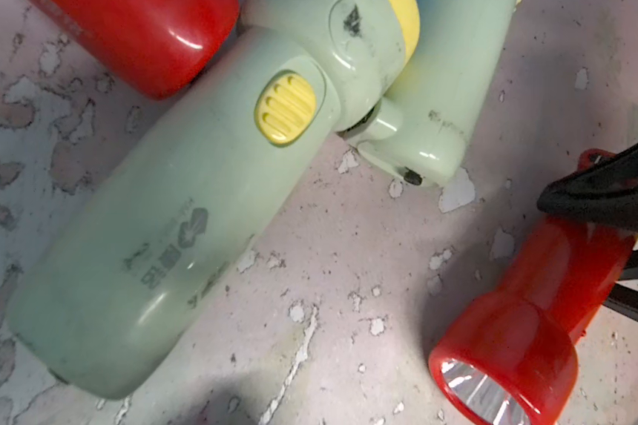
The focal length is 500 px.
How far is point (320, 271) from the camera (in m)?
0.169
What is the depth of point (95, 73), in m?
0.133
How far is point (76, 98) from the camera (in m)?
0.131
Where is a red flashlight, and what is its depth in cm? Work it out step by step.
Location: (506, 355)
Endpoints: (475, 423), (576, 222)
Span in pixels = √((576 - 475)² + (423 - 222)²) = 225 px
True span ≈ 8.1 cm
Distance = focal length × true span / span in pixels = 500 × 8.1 / 225 = 18.0 cm
